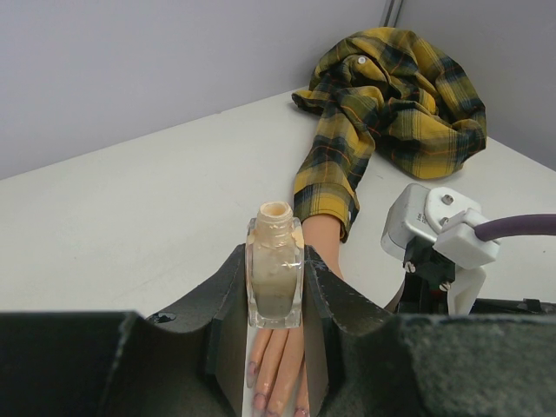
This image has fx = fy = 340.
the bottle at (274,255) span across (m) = 0.019
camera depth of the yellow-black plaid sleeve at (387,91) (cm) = 57.2
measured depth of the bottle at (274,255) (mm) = 116
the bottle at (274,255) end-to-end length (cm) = 4.7
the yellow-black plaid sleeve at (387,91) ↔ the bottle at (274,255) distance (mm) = 538
